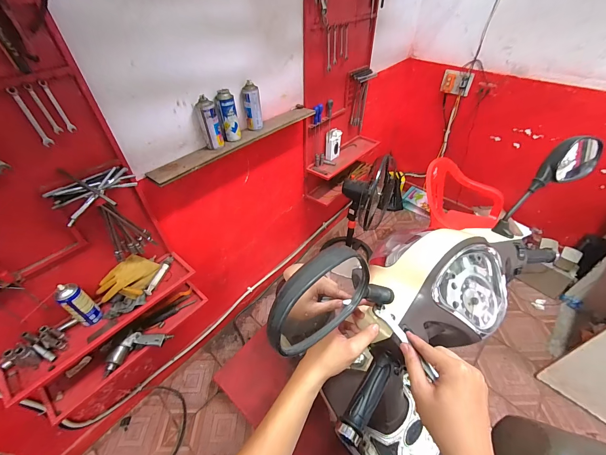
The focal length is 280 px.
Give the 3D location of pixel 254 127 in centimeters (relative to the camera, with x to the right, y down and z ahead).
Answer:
(-19.4, -40.1, 110.1)

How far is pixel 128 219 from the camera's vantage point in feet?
2.83

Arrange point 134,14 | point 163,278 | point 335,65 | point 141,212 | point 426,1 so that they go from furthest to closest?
point 426,1 > point 335,65 > point 163,278 > point 141,212 > point 134,14

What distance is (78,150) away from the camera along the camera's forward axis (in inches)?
28.20

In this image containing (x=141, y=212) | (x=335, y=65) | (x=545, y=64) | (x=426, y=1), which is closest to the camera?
(x=141, y=212)

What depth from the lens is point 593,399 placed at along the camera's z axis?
3.983ft

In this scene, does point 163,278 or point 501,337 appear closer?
point 163,278

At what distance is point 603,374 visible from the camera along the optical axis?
1.14 m

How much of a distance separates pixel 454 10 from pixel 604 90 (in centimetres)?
88.8

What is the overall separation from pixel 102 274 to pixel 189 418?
0.83 meters

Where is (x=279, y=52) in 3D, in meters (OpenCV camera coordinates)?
(-0.095, -0.707, 1.111)

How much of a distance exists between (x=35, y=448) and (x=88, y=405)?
18.3cm

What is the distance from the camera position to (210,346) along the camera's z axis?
1503mm

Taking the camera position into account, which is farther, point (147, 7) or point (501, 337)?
point (501, 337)

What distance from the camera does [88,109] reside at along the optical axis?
700 mm

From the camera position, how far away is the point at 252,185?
133.5 centimetres

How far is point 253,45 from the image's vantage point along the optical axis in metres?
1.02

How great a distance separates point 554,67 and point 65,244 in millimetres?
2345

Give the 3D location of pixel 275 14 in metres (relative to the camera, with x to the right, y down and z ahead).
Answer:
(-0.101, -0.794, 1.029)

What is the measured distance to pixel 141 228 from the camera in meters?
0.92

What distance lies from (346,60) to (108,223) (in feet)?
4.22

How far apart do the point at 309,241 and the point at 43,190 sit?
1.49 metres
